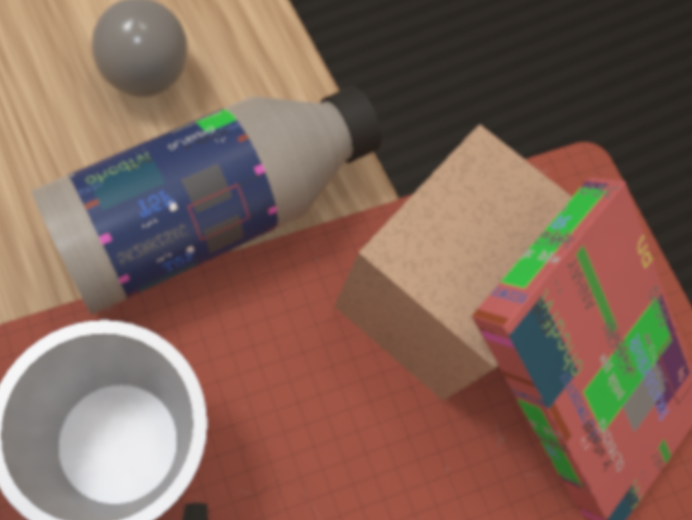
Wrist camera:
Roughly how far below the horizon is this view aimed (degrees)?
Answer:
about 68°
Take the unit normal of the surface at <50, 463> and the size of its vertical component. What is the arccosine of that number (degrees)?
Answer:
about 79°
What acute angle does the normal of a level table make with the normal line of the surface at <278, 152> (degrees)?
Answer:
about 21°
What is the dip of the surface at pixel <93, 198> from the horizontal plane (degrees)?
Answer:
about 7°
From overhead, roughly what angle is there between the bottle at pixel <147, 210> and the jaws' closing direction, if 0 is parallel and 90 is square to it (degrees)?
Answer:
about 28°
